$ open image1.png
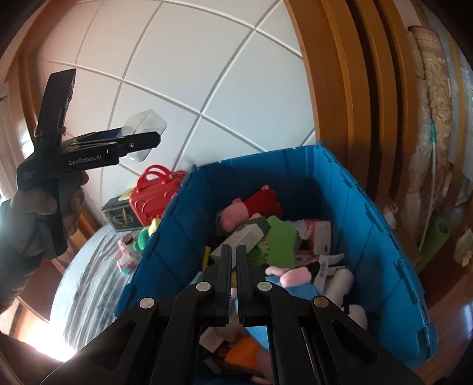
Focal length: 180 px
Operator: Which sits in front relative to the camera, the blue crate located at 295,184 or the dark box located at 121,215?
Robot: blue crate
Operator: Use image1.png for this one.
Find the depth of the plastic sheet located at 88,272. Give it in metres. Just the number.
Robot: 0.691
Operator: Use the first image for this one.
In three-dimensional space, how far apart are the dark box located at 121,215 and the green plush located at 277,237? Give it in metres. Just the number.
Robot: 0.836
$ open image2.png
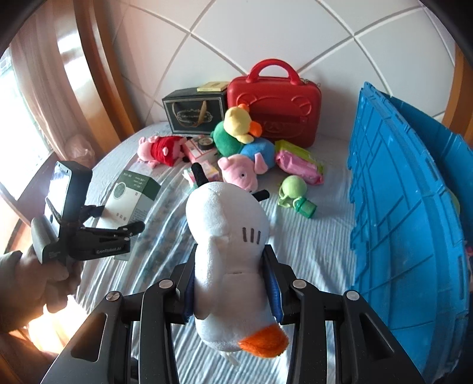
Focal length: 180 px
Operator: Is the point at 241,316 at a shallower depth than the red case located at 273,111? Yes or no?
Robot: Yes.
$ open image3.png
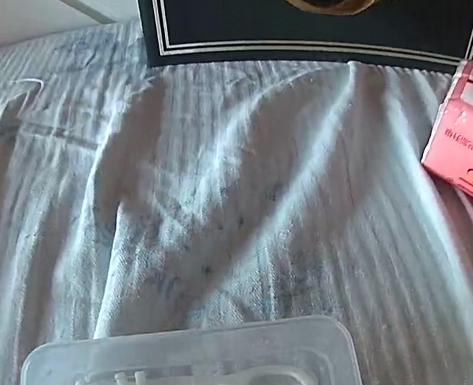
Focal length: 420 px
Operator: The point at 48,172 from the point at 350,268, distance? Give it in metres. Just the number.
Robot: 0.169
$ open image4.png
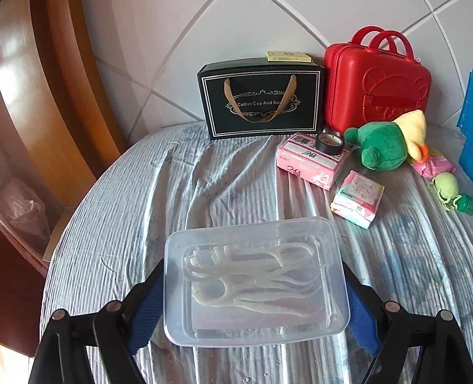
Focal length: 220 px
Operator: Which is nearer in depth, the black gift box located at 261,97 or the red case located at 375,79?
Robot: red case
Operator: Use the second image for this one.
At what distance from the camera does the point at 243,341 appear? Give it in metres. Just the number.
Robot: 0.074
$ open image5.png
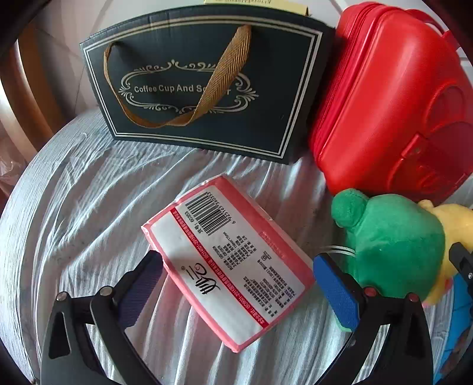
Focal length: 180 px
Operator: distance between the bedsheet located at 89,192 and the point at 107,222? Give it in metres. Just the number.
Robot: 0.067
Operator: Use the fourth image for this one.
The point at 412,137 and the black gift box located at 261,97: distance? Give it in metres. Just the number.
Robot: 0.336
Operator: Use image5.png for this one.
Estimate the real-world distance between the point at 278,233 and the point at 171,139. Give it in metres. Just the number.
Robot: 0.182
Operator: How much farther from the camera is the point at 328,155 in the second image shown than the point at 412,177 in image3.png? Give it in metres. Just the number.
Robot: 0.346
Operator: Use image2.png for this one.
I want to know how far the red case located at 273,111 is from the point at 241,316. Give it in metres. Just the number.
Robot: 0.544
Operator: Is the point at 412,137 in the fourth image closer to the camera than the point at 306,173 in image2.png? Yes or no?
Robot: Yes.
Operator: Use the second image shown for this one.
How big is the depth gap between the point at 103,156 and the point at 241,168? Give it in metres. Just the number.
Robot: 0.434
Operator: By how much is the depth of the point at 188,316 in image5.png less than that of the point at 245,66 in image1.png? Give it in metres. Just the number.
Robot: 0.369
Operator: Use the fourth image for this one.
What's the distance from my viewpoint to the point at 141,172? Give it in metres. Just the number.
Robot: 0.488
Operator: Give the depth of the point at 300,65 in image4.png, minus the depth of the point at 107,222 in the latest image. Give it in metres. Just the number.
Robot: 0.221
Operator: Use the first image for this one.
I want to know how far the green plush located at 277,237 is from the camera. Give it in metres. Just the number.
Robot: 0.410
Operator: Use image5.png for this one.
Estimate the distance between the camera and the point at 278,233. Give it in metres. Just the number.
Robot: 0.126
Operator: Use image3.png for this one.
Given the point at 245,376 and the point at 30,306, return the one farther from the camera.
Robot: point at 30,306
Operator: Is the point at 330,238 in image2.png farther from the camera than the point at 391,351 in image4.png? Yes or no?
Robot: Yes.
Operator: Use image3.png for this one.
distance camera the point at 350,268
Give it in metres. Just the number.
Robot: 0.176
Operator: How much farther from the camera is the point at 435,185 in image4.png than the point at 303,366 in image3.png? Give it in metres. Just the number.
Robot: 0.236
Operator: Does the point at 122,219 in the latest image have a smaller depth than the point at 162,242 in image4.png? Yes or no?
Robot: Yes.
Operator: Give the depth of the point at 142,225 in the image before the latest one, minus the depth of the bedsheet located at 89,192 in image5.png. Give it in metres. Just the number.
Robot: 0.181
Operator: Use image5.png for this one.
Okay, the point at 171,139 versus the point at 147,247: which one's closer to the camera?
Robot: point at 147,247
